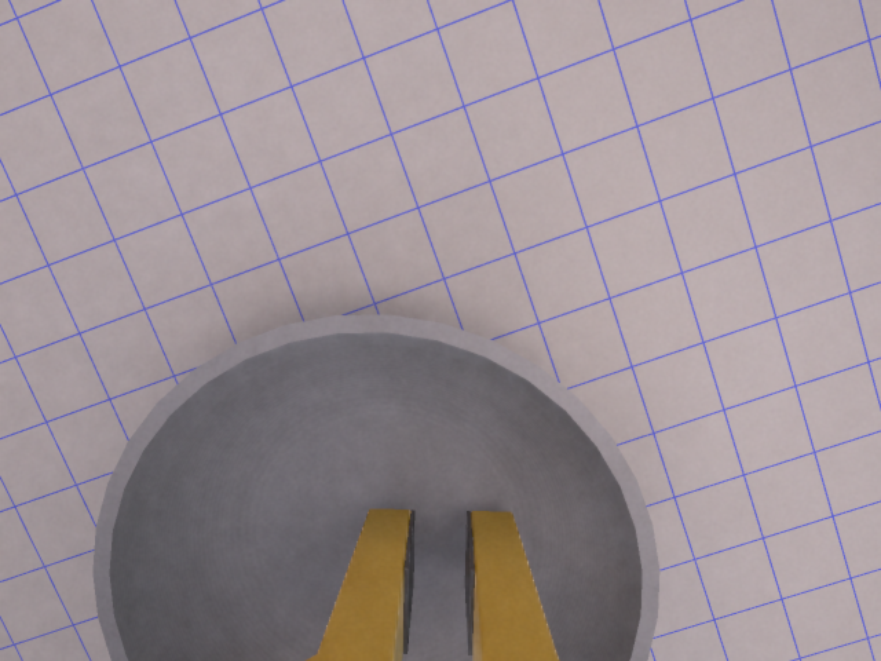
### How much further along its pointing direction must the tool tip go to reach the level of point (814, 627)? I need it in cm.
about 0.7 centimeters

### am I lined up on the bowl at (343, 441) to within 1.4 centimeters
nope

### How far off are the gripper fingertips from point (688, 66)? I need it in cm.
about 10.5 centimeters

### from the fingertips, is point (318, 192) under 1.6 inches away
nope

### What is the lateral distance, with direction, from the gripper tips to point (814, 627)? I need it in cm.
8.1 centimeters right

